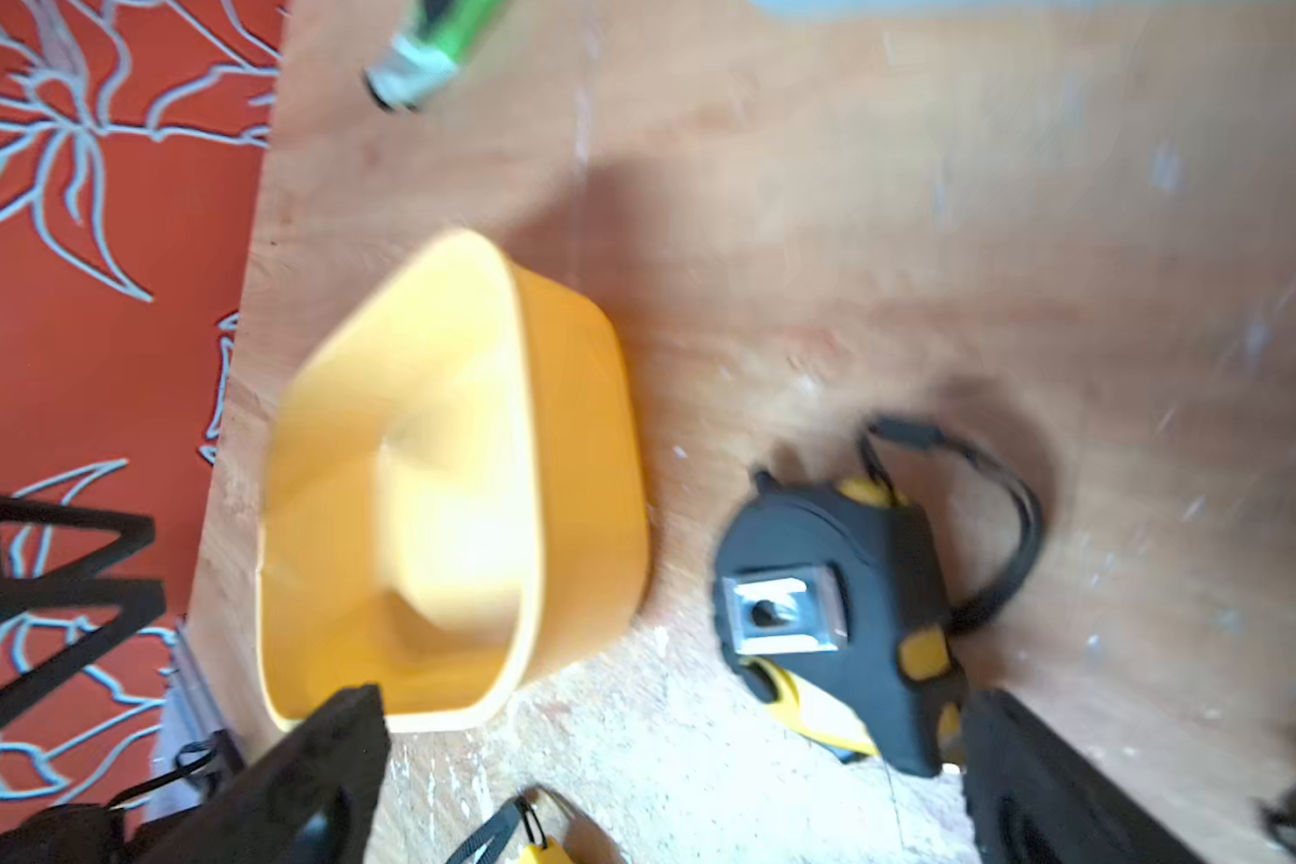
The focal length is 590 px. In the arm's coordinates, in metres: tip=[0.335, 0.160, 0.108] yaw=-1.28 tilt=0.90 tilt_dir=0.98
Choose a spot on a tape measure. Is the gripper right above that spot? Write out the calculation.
Tape measure: pixel (836, 616)
Where the gripper would land: (853, 652)
Error right in the image ≈ -0.003 m
Error up in the image ≈ 0.007 m
Image right, in the arm's axes = (cos(yaw), sin(yaw)) = (cos(-1.28), sin(-1.28)) = (0.287, -0.958)
Image up, in the arm's axes = (-sin(yaw), cos(yaw)) = (0.958, 0.287)
Move = error right · image right + error up · image up = -0.003 · (0.287, -0.958) + 0.007 · (0.958, 0.287) = (0.006, 0.005) m
New position = tip + move = (0.335, 0.160) + (0.006, 0.005) = (0.341, 0.165) m
Distance to move = √(0.006² + 0.005²) = 0.008 m
Lined up (within 0.02 m)? 0.008 < 0.02, so yes
